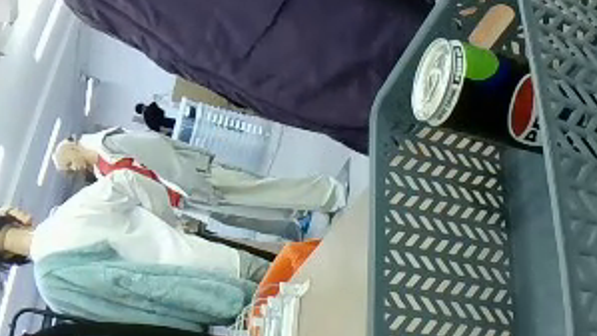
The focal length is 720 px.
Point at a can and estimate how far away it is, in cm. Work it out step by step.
Pixel: (476, 91)
Opposite edges: (472, 134), (493, 52)
Span in the image = √((493 - 472)² + (134 - 52)²) = 85 px
Physical span ≈ 6.4 cm
Depth = focal length × physical span / span in the image = 720 × 6.4 / 85 = 54.2 cm
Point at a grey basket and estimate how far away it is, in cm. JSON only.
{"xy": [588, 231], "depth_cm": 32.1}
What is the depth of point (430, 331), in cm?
51.7
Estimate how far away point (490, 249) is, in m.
0.56
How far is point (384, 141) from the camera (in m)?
0.57
